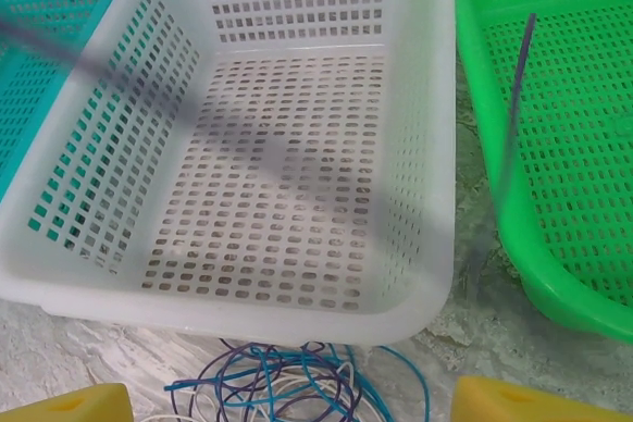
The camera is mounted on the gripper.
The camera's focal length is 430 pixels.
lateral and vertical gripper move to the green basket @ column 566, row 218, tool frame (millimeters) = 193 right and 39 down
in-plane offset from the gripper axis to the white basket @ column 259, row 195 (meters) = 0.022 left and 0.044 down
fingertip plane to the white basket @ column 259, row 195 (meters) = 0.263
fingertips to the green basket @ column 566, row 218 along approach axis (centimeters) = 20.0
